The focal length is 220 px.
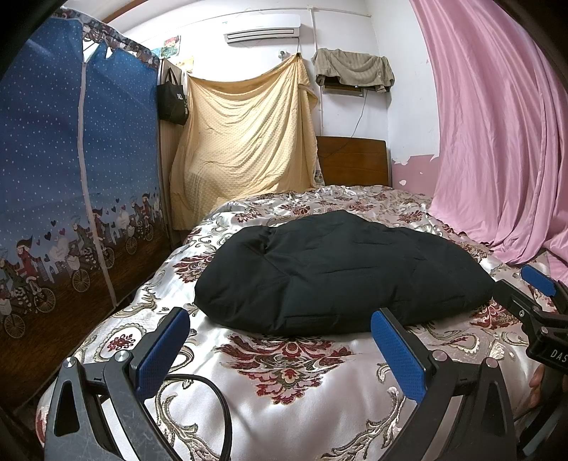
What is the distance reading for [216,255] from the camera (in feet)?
1.04

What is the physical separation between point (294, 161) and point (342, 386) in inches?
68.22

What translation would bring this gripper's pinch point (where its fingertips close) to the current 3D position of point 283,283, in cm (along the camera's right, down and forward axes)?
(0.4, 1.7, 17.3)

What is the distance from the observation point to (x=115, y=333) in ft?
0.65

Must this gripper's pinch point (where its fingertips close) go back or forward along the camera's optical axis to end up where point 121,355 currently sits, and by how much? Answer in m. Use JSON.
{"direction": "back", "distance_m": 0.067}

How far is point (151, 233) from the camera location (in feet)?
3.54

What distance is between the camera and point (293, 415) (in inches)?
4.80

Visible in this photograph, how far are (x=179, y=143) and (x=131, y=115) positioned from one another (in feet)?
2.00

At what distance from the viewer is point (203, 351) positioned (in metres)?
0.21

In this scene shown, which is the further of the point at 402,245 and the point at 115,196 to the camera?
the point at 115,196

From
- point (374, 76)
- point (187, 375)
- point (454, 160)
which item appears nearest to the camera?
point (187, 375)

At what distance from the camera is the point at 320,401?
0.431 feet

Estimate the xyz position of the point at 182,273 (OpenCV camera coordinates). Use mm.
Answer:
(-197, 53, 403)

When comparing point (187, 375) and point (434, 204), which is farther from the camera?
point (434, 204)

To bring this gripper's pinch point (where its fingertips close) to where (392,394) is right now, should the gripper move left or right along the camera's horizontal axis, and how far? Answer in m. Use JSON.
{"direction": "right", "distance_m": 0.091}

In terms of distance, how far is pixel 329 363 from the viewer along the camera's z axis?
18.2 centimetres

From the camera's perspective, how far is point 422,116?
3.922ft

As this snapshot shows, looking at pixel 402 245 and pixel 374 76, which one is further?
pixel 374 76

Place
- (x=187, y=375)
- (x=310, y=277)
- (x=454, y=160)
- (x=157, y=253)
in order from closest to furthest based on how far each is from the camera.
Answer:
1. (x=187, y=375)
2. (x=310, y=277)
3. (x=454, y=160)
4. (x=157, y=253)

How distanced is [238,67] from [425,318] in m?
2.43

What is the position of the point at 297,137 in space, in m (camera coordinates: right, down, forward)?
(0.144, -0.948, 1.721)

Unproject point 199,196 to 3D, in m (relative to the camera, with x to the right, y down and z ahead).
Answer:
(-0.562, -0.346, 1.412)

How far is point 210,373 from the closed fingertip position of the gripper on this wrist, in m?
0.10

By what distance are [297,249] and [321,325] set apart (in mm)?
145

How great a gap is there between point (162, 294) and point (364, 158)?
6.716 ft

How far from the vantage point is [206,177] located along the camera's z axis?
1381 millimetres

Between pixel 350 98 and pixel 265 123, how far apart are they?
0.95m
